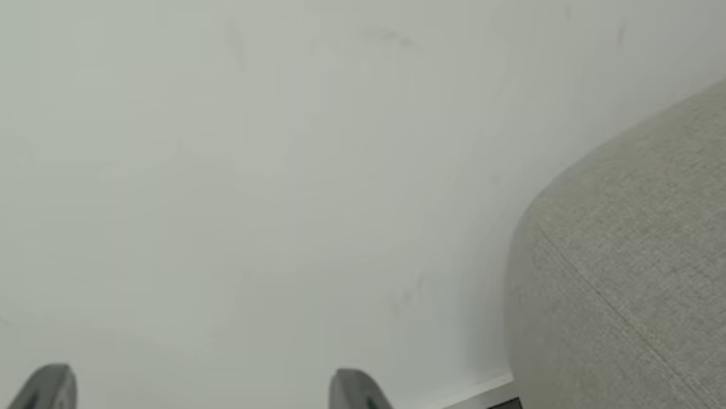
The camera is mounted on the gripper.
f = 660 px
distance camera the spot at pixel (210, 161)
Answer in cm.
56 cm
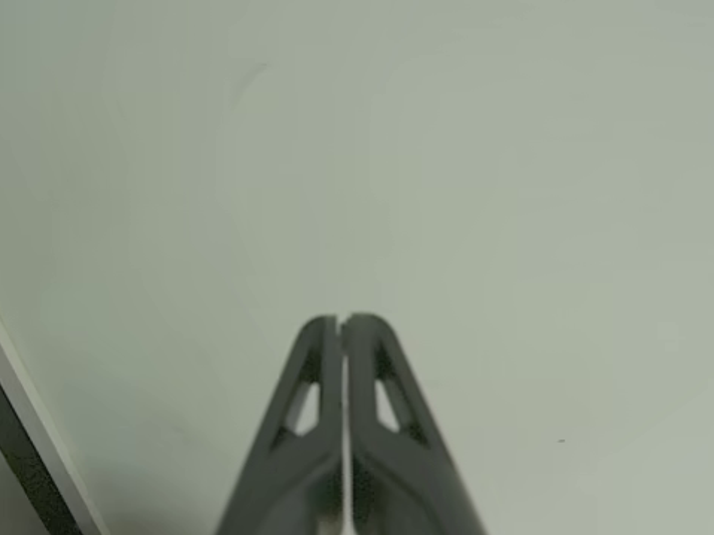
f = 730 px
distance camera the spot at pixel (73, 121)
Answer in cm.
58 cm
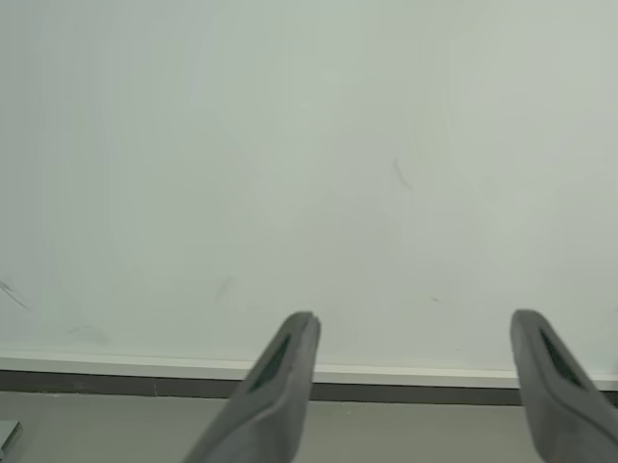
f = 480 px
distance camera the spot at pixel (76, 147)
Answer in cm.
59 cm
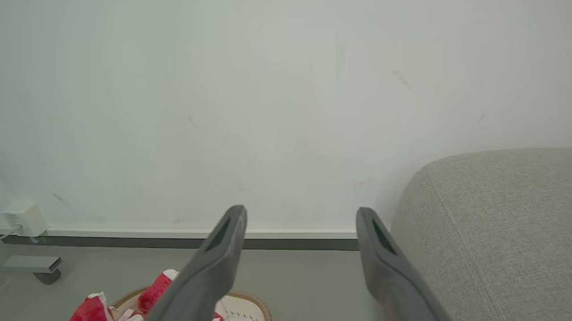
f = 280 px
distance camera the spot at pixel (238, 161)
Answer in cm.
66 cm
